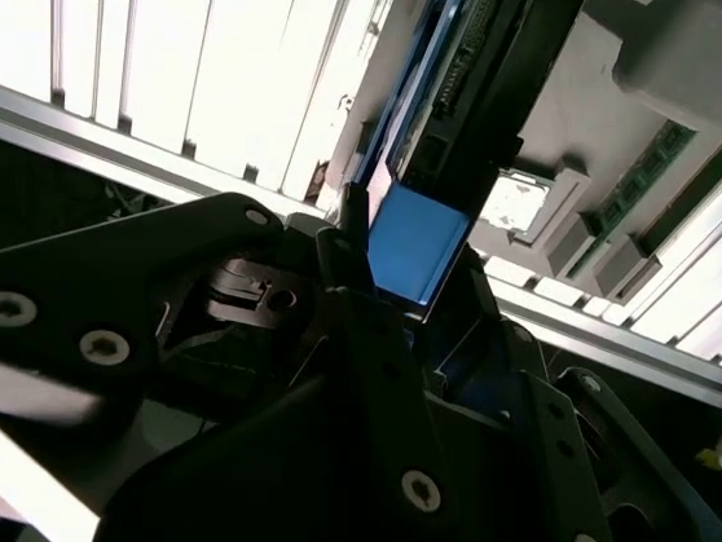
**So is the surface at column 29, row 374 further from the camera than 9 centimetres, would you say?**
nope

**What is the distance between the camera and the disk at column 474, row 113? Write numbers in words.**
twelve centimetres

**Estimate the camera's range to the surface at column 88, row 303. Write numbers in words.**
seven centimetres

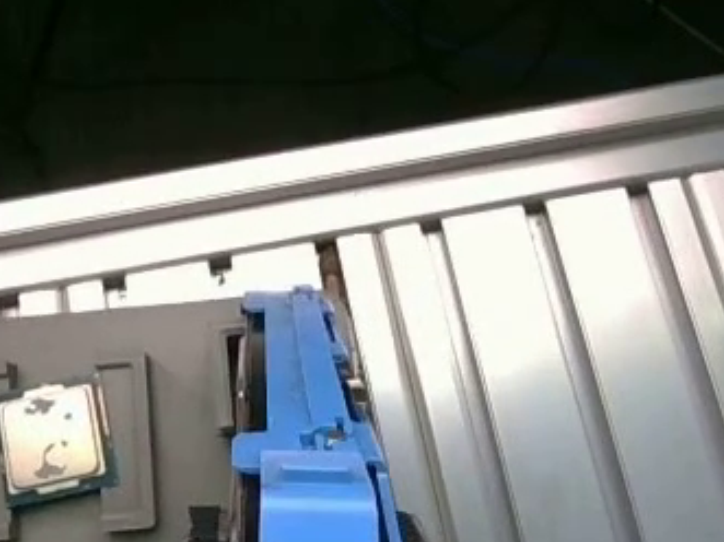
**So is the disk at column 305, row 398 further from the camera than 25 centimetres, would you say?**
nope

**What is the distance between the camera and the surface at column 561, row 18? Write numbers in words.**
one hundred twenty-six centimetres

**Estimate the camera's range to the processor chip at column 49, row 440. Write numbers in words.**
twenty-eight centimetres

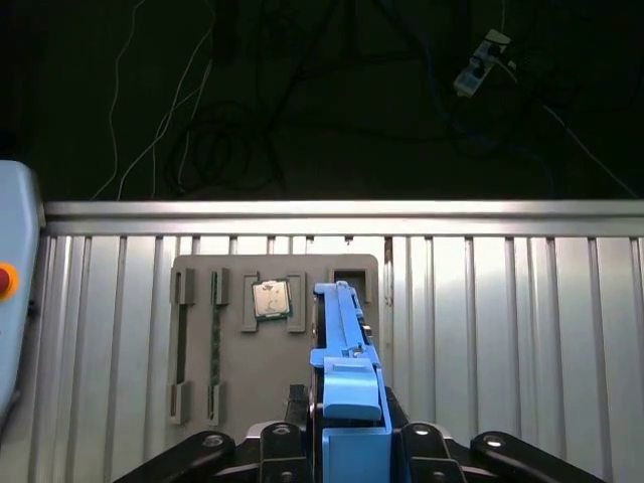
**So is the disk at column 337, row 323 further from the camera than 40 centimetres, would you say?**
nope

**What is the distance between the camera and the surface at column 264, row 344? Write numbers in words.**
thirty-nine centimetres

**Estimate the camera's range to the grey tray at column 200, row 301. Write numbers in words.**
forty centimetres

